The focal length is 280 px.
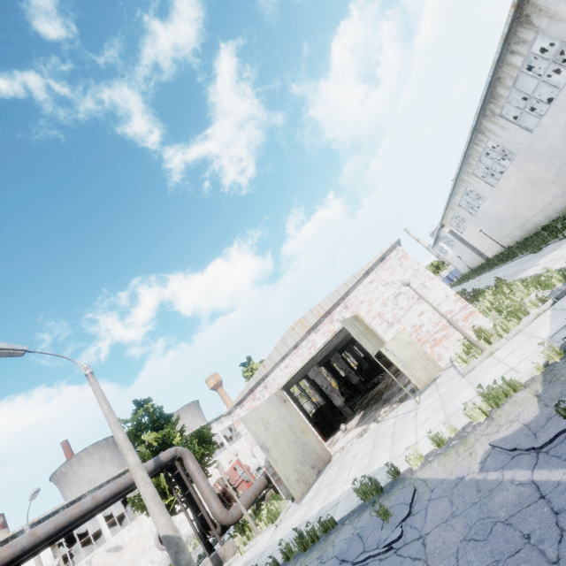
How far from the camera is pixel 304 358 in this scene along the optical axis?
14.2m

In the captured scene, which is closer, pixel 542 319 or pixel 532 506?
pixel 532 506

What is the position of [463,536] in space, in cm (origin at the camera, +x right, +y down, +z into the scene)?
(242, 339, 379)

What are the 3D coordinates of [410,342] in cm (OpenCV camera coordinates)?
(509, 238, 1128)

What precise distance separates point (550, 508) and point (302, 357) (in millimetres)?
11284

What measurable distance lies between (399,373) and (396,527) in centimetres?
1428

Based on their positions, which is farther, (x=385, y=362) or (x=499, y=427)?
(x=385, y=362)

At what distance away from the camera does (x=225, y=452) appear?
4038cm

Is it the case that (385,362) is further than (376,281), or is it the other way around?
(385,362)

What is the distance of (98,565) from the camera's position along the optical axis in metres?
23.4

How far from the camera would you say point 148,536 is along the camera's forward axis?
88.7 feet

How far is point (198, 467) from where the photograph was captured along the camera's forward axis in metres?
14.2

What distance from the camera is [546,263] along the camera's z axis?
42.2 feet

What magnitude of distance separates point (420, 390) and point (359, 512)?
17.8 feet

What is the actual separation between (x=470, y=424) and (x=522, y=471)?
7.75ft

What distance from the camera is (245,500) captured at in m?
14.6

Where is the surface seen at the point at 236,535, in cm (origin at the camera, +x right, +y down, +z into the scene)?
(-244, 1325, 1485)

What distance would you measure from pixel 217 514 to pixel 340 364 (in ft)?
47.6

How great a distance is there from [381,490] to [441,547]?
2.89 metres

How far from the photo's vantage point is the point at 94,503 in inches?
408

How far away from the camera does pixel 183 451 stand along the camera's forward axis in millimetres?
14273

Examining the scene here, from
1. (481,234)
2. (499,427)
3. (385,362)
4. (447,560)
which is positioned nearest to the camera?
(447,560)

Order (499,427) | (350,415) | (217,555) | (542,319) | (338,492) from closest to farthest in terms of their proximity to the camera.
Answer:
(499,427) → (542,319) → (338,492) → (217,555) → (350,415)
